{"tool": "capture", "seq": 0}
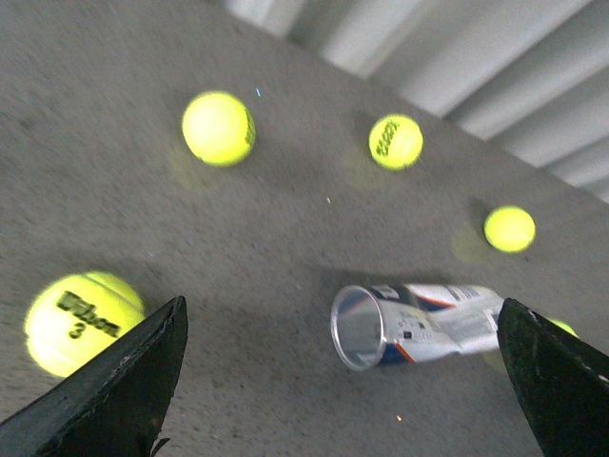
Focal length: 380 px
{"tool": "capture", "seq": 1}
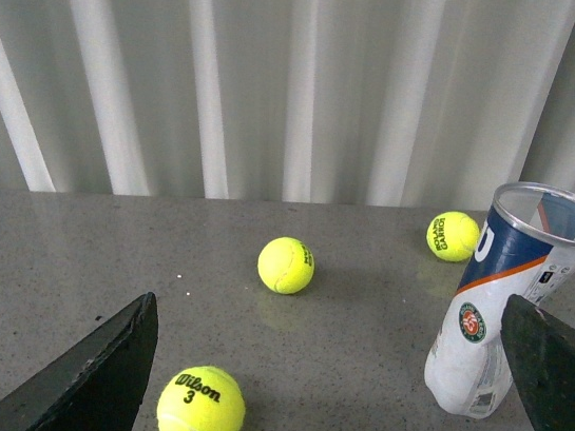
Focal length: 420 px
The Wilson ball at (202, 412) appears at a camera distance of 30.9 cm.
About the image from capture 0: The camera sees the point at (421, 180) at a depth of 56.4 cm.
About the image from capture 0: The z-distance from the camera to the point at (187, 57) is 42.4 cm.
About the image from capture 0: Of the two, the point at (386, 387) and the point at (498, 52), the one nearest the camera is the point at (386, 387).
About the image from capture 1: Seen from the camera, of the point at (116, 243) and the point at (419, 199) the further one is the point at (419, 199).
